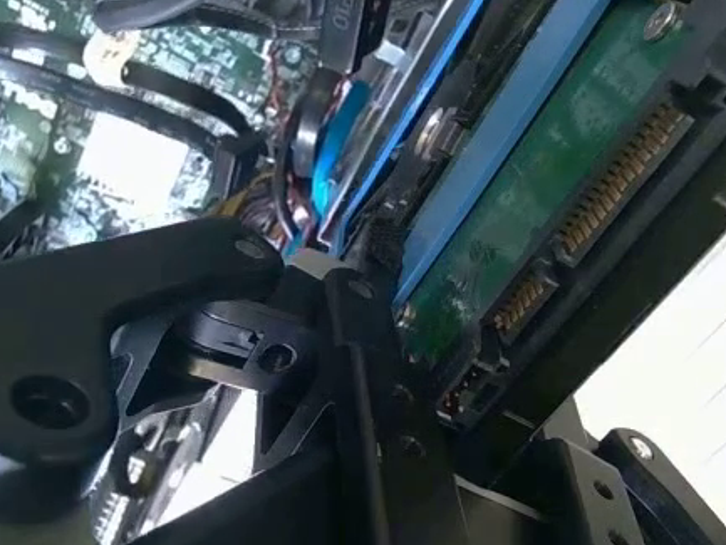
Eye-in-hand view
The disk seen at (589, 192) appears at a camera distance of 91mm.
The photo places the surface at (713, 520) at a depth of 98mm.
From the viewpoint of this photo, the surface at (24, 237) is 329mm away.
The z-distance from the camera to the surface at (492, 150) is 119mm.
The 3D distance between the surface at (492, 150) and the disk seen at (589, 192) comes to 31mm.
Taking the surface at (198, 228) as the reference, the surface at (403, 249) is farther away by 33mm.
